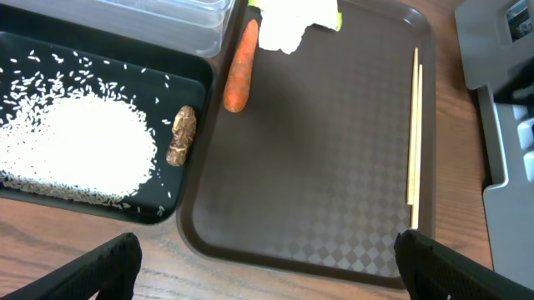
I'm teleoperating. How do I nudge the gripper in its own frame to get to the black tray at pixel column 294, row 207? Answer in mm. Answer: right 30 mm, down 127 mm, forward 184 mm
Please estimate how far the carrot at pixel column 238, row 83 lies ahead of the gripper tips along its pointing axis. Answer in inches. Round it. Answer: approximately 10 in
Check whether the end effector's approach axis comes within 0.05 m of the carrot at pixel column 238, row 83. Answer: yes
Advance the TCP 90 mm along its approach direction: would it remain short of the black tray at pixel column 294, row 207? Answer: yes
